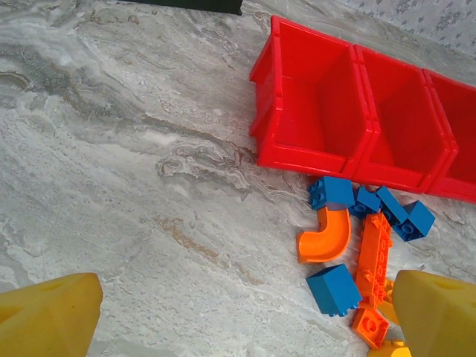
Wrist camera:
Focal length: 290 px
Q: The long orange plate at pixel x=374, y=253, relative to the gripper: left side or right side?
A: right
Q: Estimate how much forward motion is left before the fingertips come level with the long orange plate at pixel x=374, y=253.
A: 0.185 m
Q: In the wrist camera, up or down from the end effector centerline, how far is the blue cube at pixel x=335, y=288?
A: 0.148 m down
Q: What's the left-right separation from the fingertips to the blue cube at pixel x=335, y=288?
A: 0.089 m to the right
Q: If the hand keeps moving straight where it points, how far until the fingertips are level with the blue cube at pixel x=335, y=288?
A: 0.143 m
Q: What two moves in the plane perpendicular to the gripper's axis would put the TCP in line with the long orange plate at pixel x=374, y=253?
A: 0.143 m to the right, 0.139 m down
